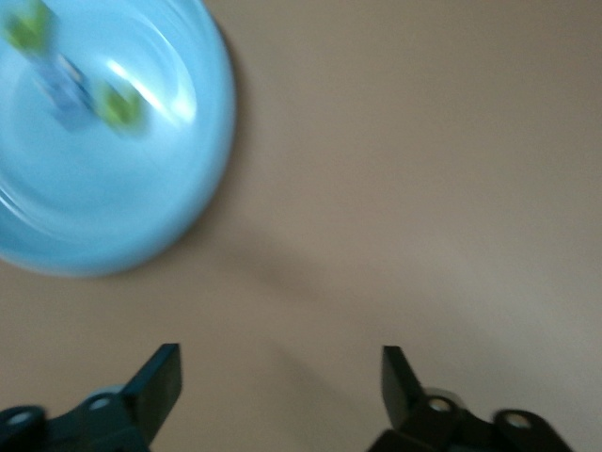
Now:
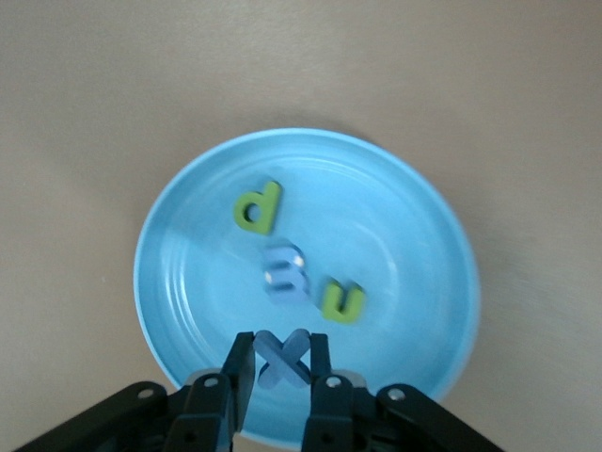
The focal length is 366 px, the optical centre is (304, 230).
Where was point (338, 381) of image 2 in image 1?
on the gripper
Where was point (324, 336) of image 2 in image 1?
on the gripper
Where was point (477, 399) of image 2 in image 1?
[286, 198]
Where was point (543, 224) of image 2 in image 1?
[295, 3]
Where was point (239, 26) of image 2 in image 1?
out of view
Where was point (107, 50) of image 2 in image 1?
out of view
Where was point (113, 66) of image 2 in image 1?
out of view
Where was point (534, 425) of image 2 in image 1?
[349, 215]
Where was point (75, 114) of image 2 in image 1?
out of view
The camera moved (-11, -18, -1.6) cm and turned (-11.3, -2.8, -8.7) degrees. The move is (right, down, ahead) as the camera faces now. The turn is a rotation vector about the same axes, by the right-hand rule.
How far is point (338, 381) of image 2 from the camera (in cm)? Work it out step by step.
Same point in image 1: it moves with the camera, so can't triangulate
Depth by eye: about 11.8 cm
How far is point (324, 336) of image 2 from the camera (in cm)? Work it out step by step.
Same point in image 1: it moves with the camera, so can't triangulate
Depth by eye: about 15.8 cm
